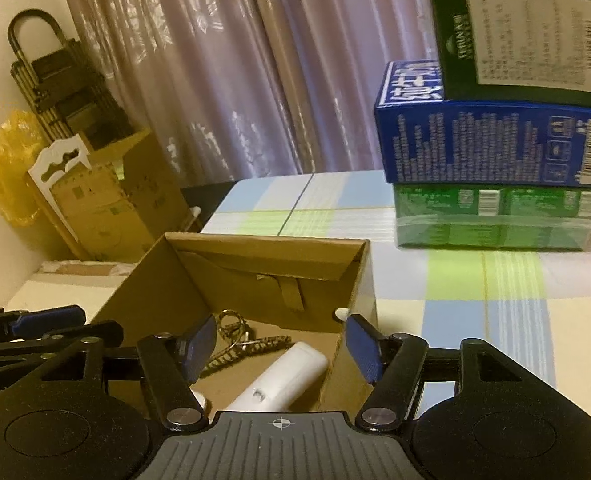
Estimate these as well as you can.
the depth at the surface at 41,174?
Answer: 1.008 m
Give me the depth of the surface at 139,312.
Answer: 0.302 m
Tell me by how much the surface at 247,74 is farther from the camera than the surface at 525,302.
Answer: 1.015 m
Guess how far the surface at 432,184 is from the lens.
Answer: 0.338 m
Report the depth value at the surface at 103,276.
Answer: 1.041 m
